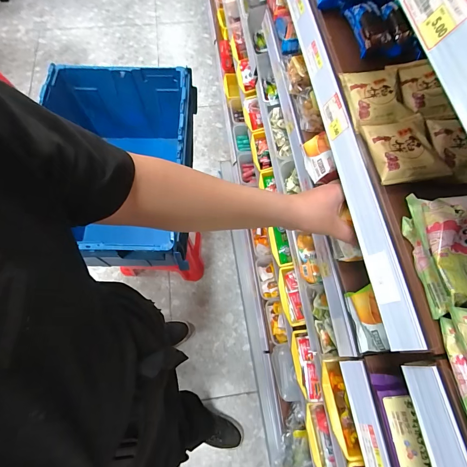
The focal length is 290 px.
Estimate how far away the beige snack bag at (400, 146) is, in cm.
40.1
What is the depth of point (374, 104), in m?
0.436
